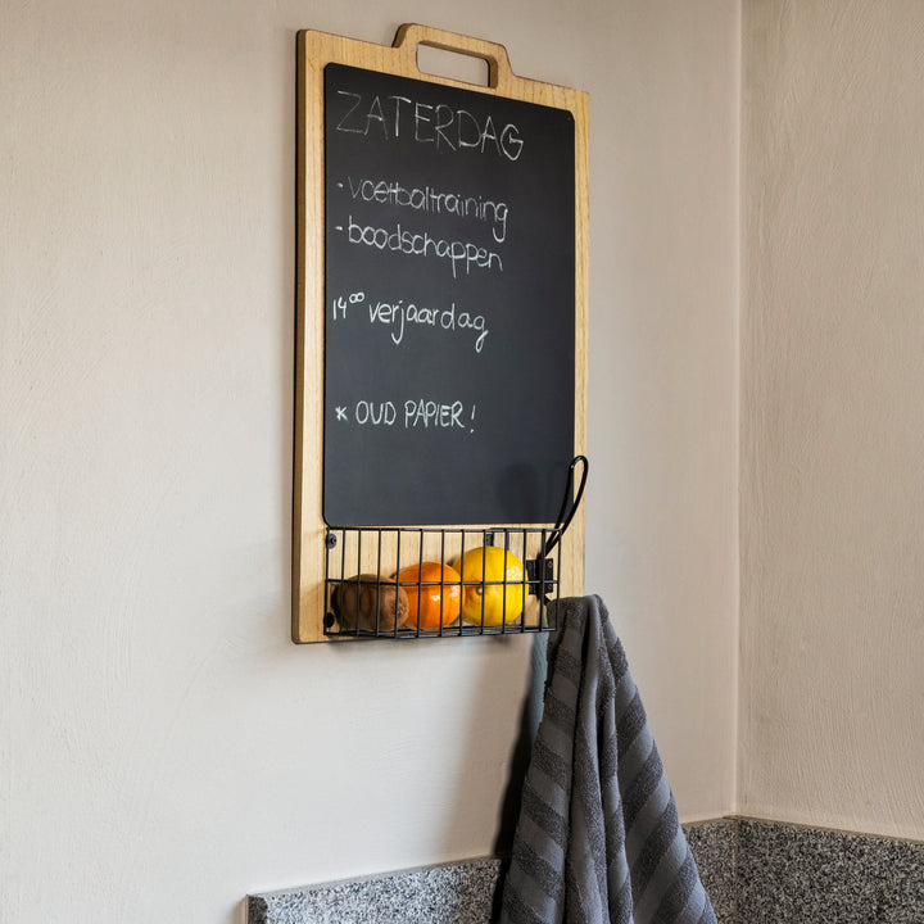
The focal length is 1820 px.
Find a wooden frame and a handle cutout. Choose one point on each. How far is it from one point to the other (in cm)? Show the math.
Wooden frame: at (312, 276), depth ≈ 159.2 cm
Handle cutout: at (453, 64), depth ≈ 169.6 cm
Difference in the image plane ≈ 24.2 cm
Depth difference = 169.6 − 159.2 = 10.4 cm
Straight-line distance = √(difference in the image plane² + depth difference²) = √(24.2² + 10.4²) = 26.3 cm
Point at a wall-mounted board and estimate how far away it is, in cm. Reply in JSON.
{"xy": [436, 298], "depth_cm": 166.0}
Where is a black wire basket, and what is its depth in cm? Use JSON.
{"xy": [447, 576], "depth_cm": 160.4}
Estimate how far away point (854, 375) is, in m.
1.794
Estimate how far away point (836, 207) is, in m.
1.817
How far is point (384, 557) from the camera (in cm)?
162.5
